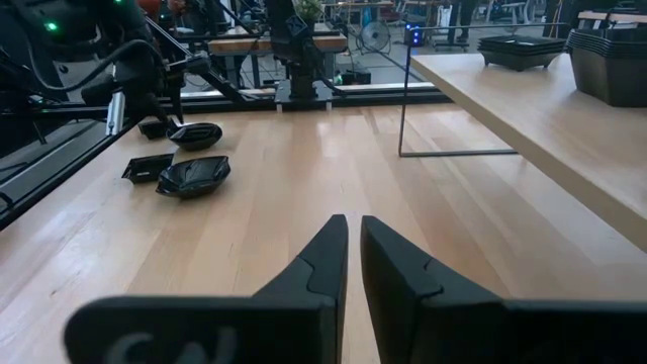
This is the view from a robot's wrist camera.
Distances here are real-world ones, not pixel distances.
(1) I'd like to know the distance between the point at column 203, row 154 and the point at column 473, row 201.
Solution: The real-world distance between the point at column 203, row 154 and the point at column 473, row 201 is approximately 42.5 cm.
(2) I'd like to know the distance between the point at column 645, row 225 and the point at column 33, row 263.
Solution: The real-world distance between the point at column 645, row 225 and the point at column 33, row 263 is approximately 49.5 cm.
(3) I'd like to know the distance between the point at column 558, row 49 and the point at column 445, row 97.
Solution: The real-world distance between the point at column 558, row 49 and the point at column 445, row 97 is approximately 30.2 cm.
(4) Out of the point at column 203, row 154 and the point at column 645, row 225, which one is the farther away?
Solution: Between the point at column 645, row 225 and the point at column 203, row 154, the one that lies farther from the camera is the point at column 203, row 154.
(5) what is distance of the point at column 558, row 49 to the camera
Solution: The z-distance from the camera to the point at column 558, row 49 is 45.1 cm.
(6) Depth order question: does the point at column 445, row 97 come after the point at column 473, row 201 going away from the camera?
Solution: Yep
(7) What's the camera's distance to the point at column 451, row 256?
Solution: The estimated depth of the point at column 451, row 256 from the camera is 32.9 cm.
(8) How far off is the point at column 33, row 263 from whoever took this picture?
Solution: The point at column 33, row 263 has a depth from the camera of 34.0 cm.
